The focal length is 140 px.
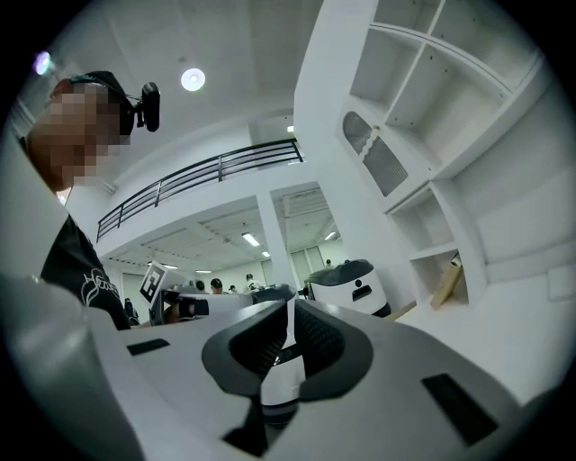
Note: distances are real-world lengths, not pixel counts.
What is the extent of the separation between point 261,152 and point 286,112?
67.18 inches

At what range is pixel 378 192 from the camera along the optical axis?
0.64m

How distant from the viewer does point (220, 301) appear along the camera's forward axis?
143mm

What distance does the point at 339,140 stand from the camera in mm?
807

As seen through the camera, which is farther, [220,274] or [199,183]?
[220,274]

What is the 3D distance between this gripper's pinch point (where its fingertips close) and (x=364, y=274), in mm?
1044

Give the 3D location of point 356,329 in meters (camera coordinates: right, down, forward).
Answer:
(0.036, 0.053, 0.060)

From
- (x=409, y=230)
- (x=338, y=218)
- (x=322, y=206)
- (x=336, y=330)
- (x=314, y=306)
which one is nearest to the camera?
(x=336, y=330)

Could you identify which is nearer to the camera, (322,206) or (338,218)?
(338,218)

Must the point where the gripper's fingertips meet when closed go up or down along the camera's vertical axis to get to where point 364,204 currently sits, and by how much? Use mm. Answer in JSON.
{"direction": "up", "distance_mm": 309}

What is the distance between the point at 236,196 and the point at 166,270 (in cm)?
206.9

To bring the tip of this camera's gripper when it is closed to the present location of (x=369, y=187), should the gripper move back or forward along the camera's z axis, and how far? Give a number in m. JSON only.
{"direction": "forward", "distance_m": 0.592}

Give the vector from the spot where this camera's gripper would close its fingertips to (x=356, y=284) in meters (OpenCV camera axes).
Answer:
(0.498, 0.339, 0.789)

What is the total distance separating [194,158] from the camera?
9.418ft

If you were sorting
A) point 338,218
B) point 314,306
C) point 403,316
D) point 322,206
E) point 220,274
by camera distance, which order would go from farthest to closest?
point 220,274, point 322,206, point 338,218, point 403,316, point 314,306

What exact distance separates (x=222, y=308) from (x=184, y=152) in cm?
461.0

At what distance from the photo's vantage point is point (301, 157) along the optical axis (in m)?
2.55

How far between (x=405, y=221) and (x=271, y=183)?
6.225ft

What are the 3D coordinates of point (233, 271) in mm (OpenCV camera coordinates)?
(-2159, 1534, 4864)

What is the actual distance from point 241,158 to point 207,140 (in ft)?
5.71

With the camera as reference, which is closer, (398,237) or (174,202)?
(398,237)

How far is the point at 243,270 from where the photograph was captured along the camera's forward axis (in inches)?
192.94

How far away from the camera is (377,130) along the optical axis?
490mm

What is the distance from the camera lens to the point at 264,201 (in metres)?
2.00

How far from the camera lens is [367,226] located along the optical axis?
1228mm

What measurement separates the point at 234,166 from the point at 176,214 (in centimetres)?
142.4

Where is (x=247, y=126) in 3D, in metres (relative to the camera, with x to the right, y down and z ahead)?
(-1.154, -2.899, 3.097)
